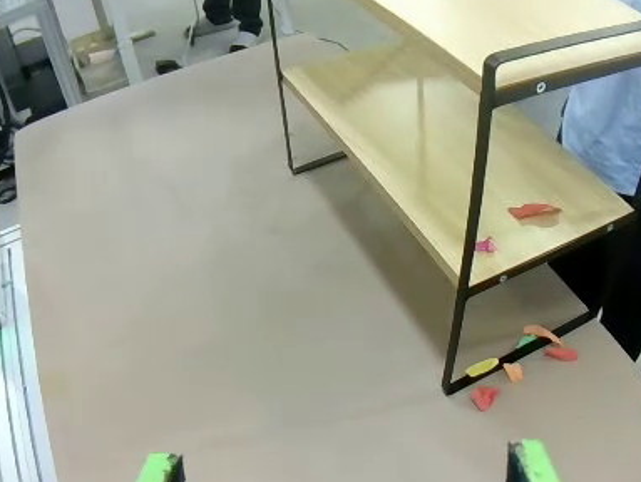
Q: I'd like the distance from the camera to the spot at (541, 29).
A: Roughly 39.8 cm from the viewpoint.
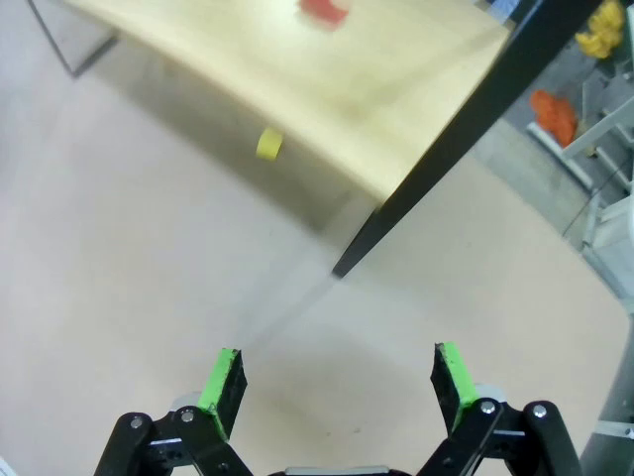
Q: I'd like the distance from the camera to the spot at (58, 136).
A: Roughly 32.0 cm from the viewpoint.
